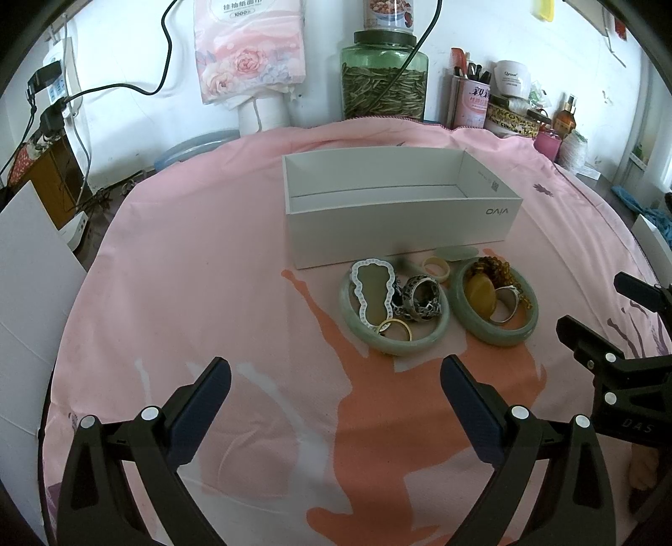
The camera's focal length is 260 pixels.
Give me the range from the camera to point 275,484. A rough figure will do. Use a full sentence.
The estimated depth of point 275,484 from the camera is 0.09 meters.
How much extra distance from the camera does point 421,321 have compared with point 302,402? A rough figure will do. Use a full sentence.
The additional distance from the camera to point 421,321, beyond point 302,402, is 0.02 meters.
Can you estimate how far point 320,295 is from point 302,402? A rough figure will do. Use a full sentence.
The 3D distance between point 302,402 and point 320,295 comes to 0.07 meters.
